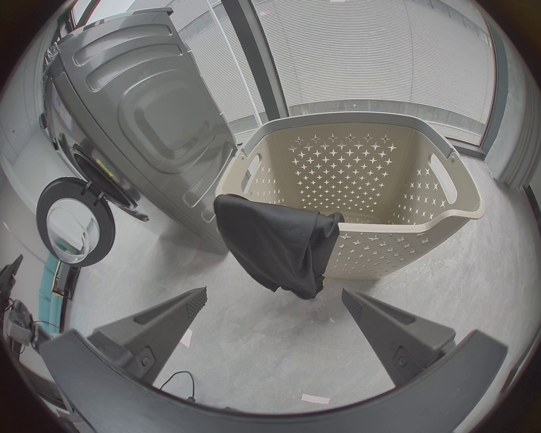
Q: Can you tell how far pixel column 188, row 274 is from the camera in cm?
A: 56 centimetres
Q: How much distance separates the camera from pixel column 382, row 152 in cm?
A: 27 centimetres
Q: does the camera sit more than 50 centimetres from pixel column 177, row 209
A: No
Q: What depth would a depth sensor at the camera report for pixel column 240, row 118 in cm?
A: 79 centimetres
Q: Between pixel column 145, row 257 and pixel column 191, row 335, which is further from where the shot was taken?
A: Pixel column 145, row 257
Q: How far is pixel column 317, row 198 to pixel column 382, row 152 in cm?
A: 25 centimetres
